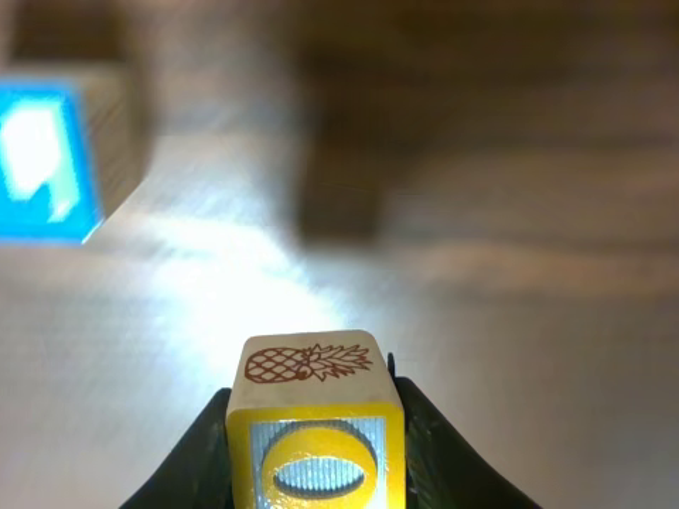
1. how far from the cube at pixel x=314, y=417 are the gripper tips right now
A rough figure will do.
approx. 2 centimetres
